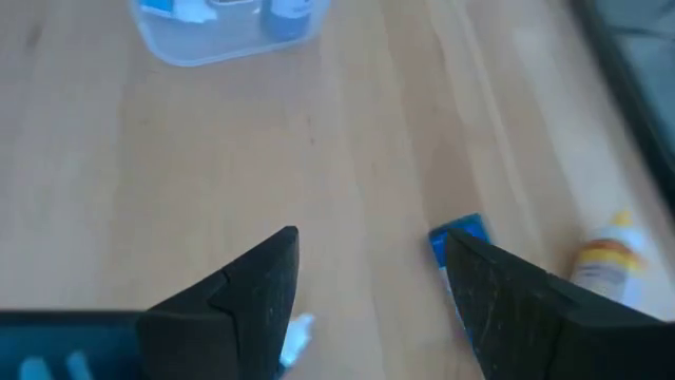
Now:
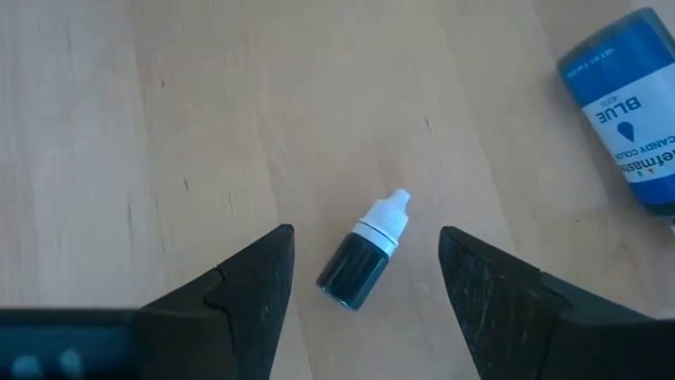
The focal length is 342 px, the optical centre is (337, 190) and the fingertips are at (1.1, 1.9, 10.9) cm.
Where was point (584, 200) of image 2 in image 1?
[433, 332]
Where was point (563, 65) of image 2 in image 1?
[430, 237]
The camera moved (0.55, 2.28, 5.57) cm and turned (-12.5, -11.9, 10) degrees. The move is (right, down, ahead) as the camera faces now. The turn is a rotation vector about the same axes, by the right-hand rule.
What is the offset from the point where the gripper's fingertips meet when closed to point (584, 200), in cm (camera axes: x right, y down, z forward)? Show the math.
Match in image 1: (433, 332)
Lens distortion: small
Corrected for the turn = (433, 332) rotated by (12.5, 11.9, -10) degrees = (525, 234)
Shift in x = 525 − 584 = -59 px
Pixels from centre = 525 − 337 = 188 px
Depth = (focal length × move right − pixels from centre × move ahead) ÷ shift = (342 × 0.55 − 188 × 5.57) ÷ (-59) = (188.1 − 1047.16) ÷ (-59) = -859.06 ÷ (-59) = 14.6 cm
Right of the camera ≈ 10.7 cm
Down from the camera ≈ 0.4 cm
From the fingertips = (right, down, depth) − fingertips = (10.7, 0.4, 14.6) − (1.1, 1.9, 10.9) = (9.6, -1.5, 3.7) cm
Would the fingertips close on that exact spot? no
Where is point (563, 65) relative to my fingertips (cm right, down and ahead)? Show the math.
Match in image 1: (430, 237)
Lens distortion: small
Corrected for the turn = (430, 237) rotated by (12.5, 11.9, -10) degrees = (513, 138)
Shift in y = 138 − 65 = 73 px
Pixels from centre = 138 − 190 = -52 px
Depth = (focal length × move down − pixels from centre × move ahead) ÷ shift = (342 × 2.28 − (-52) × 5.57) ÷ 73 = (779.76 − (-289.64)) ÷ 73 = 1069.4 ÷ 73 = 14.6 cm
Right of the camera ≈ 9.8 cm
Down from the camera ≈ -5.4 cm
From the fingertips = (right, down, depth) − fingertips = (9.8, -5.4, 14.6) − (1.1, 1.9, 10.9) = (8.7, -7.3, 3.7) cm
Would the fingertips close on that exact spot? no
